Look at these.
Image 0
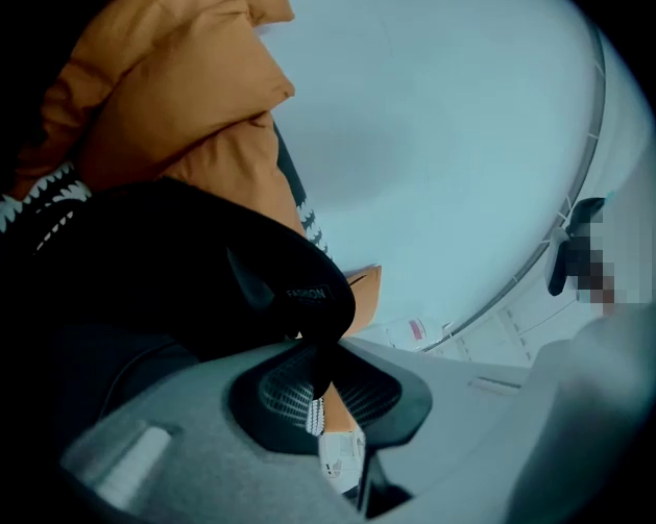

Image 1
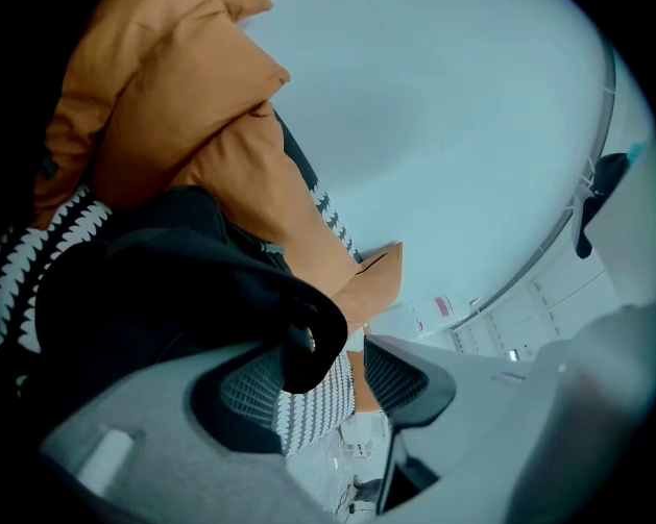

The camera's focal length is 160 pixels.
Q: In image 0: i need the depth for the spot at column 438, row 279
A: 91.8 centimeters, roughly.
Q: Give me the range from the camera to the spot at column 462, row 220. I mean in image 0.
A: Maybe 57.0 centimeters.
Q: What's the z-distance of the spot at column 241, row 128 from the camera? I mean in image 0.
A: It's roughly 17.8 centimeters from the lens.
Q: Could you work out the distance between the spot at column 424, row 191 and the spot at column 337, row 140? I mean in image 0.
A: approx 33.5 centimeters
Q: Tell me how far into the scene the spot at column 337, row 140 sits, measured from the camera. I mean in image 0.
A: Depth: 33.9 centimeters.
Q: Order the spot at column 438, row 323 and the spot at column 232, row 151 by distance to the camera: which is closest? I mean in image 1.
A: The spot at column 232, row 151 is closest.
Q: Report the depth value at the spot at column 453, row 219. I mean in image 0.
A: Maybe 56.1 centimeters.
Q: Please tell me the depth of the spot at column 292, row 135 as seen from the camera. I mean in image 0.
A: 31.7 centimeters, roughly.
